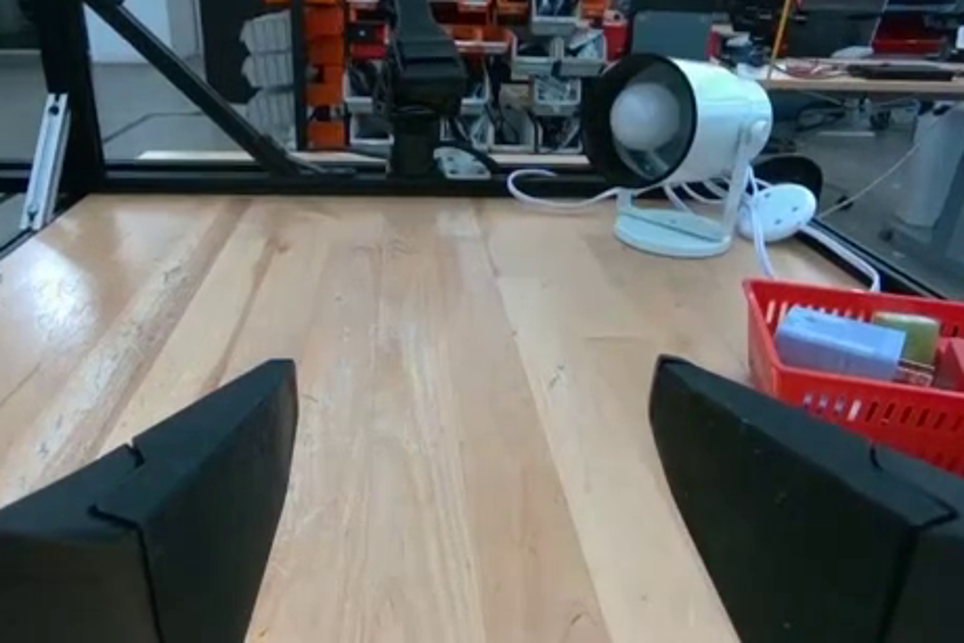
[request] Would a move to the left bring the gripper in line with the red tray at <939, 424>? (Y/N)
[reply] N
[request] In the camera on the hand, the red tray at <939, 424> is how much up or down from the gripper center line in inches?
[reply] Approximately 5 in down.
